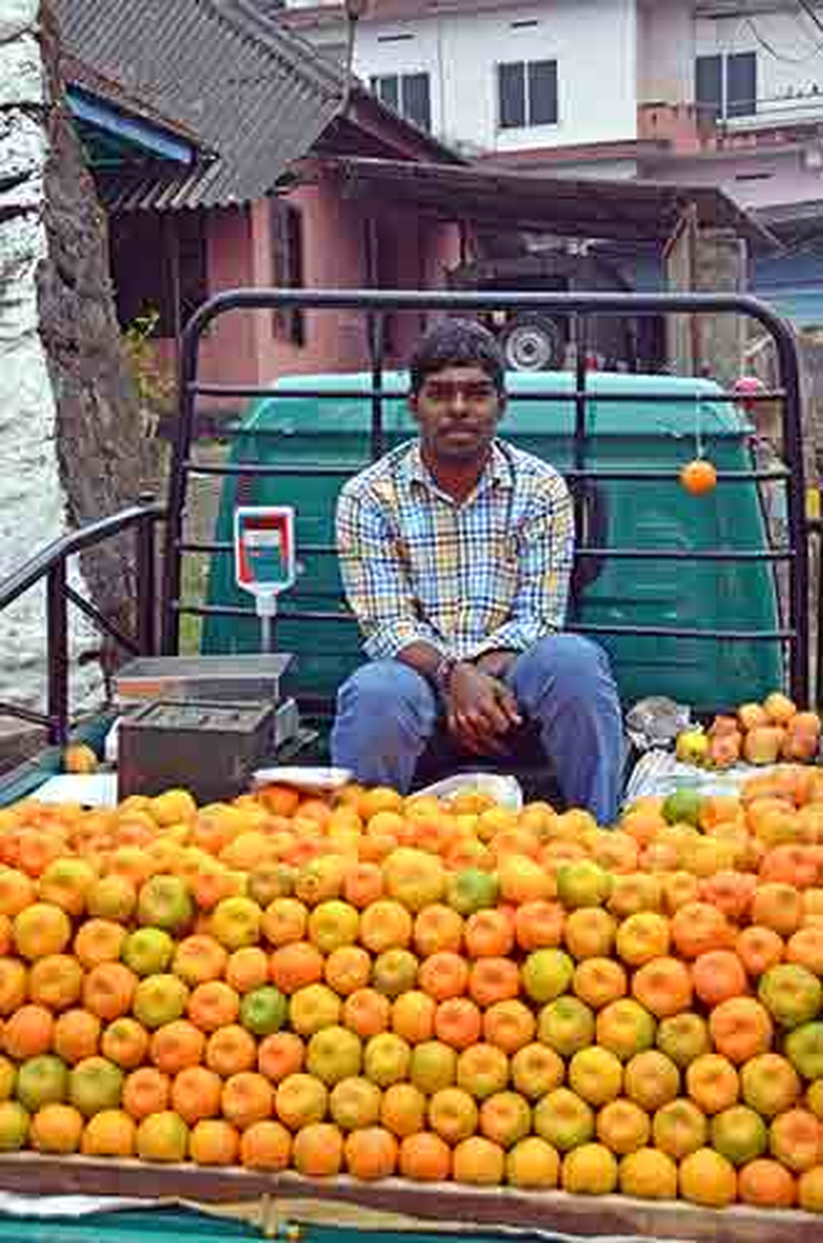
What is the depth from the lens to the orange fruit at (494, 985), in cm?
235.0
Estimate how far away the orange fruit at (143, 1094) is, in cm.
231.8
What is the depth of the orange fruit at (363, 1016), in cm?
233.8
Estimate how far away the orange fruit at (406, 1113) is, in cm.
226.0
